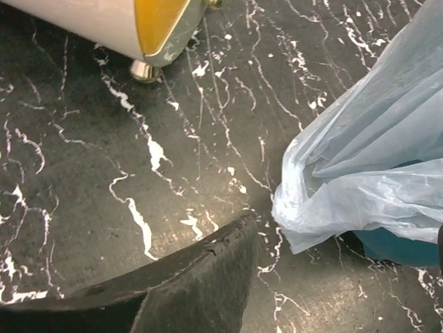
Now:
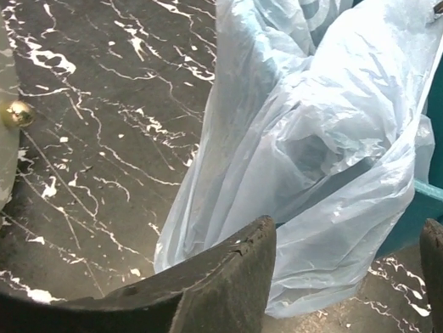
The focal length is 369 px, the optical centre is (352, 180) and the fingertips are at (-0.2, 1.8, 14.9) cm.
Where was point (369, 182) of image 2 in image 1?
out of view
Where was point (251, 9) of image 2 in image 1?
out of view
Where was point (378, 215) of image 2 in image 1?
out of view
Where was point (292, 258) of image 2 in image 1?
[436, 191]
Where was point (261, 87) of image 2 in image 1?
out of view
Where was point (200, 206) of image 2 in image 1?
[346, 124]
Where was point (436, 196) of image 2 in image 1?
out of view
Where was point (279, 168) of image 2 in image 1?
out of view
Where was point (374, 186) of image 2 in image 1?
out of view
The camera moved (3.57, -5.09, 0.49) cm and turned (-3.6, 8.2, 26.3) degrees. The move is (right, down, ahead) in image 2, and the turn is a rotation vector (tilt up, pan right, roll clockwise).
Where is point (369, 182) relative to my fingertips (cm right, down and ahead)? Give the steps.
In image 1: out of view, so can't triangulate
Estimated depth ≈ 14.8 cm
Right of the camera = (x - centre x) × depth / focal length = (369 - 352) × 14.8 / 369 = 0.7 cm
Down from the camera = (y - centre y) × depth / focal length = (182 - 180) × 14.8 / 369 = 0.1 cm
From the fingertips = (right, down, depth) - fingertips = (0.7, 0.1, 14.8) - (-0.2, 1.8, 14.9) = (0.9, -1.7, -0.1) cm
Would closing now pinch that exact spot? maybe
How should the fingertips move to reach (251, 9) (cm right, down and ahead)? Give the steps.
In image 1: out of view, so can't triangulate
Estimated depth ≈ 15.9 cm
Right of the camera = (x - centre x) × depth / focal length = (251 - 352) × 15.9 / 369 = -4.4 cm
Down from the camera = (y - centre y) × depth / focal length = (9 - 180) × 15.9 / 369 = -7.4 cm
From the fingertips = (right, down, depth) - fingertips = (-4.4, -7.4, 15.9) - (-0.2, 1.8, 14.9) = (-4.2, -9.2, 1.0) cm
Would closing now pinch that exact spot? no
